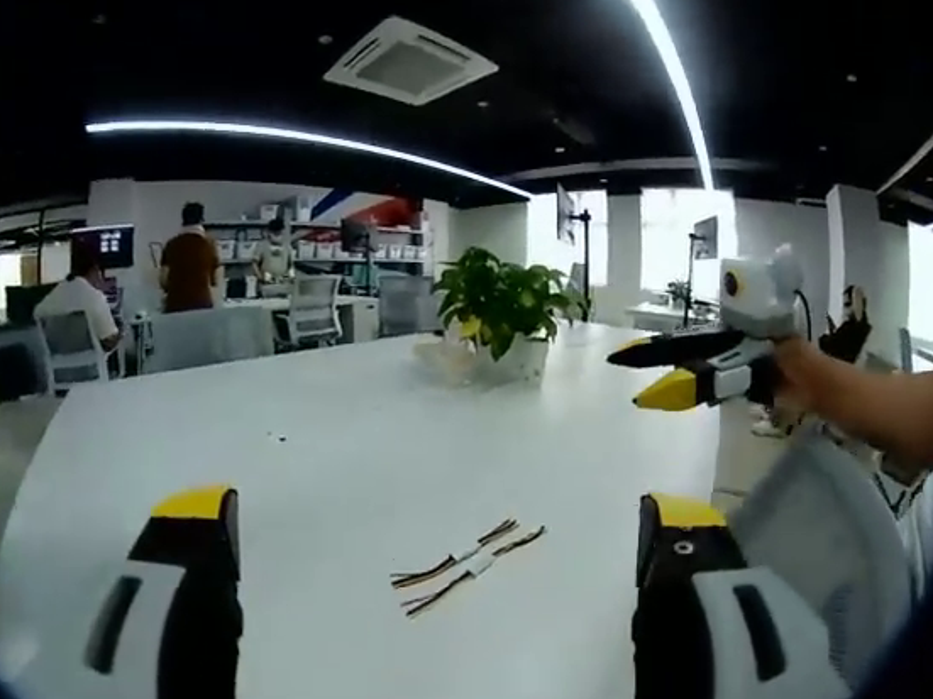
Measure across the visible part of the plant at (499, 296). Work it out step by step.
True span: about 31.8 cm
Endpoints: (451, 263), (554, 334)
Span in the image = sqrt((554 - 451)^2 + (334 - 263)^2) = 125 px
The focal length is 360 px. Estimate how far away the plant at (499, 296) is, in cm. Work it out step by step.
Depth = focal length * true span / span in the image = 360 * 31.8 / 125 = 91.6 cm
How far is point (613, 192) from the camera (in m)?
5.022
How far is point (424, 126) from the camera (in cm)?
378.9
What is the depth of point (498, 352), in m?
0.840
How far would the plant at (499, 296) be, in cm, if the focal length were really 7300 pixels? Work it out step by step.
Depth = focal length * true span / span in the image = 7300 * 31.8 / 125 = 1857.1 cm
